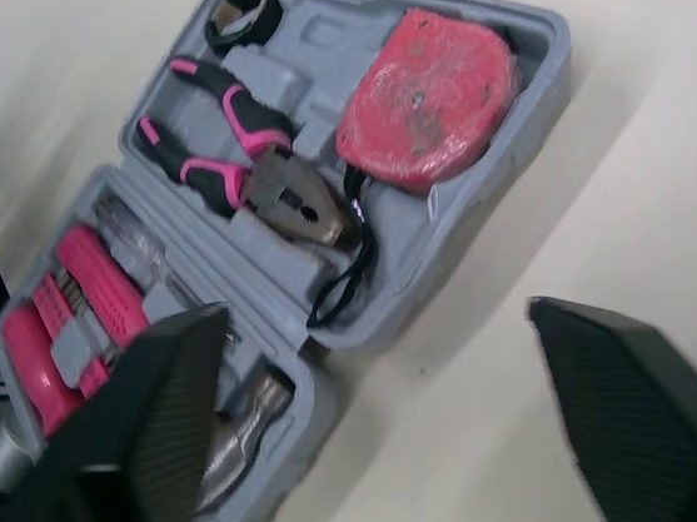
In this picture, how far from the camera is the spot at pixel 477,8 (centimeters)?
16.7 centimetres
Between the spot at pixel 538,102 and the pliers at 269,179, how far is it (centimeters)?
10.2 centimetres
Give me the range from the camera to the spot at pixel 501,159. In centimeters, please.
14.8 centimetres
